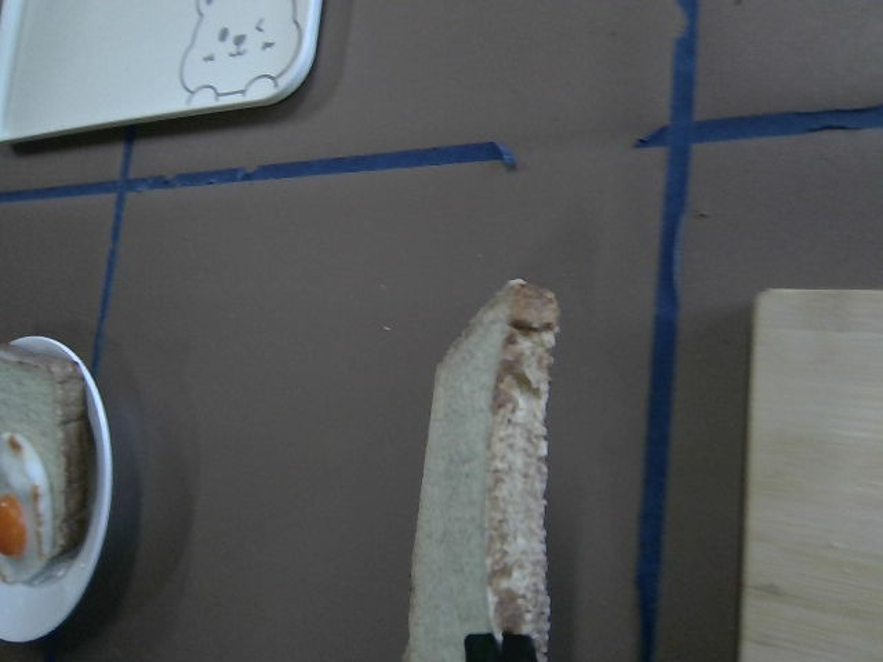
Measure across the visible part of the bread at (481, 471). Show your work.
Actual span ≈ 8.1 cm
Endpoints: (477, 631), (487, 303)
Apparent span = √((487 - 477)² + (631 - 303)²) = 328 px
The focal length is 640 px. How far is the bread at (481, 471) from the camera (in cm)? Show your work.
Depth = focal length · actual span / apparent span = 640 · 8.1 / 328 = 15.8 cm
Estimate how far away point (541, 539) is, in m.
0.153
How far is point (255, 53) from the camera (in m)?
0.427
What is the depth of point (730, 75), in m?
0.279
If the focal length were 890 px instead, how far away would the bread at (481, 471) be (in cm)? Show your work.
Depth = focal length · actual span / apparent span = 890 · 8.1 / 328 = 22.0 cm
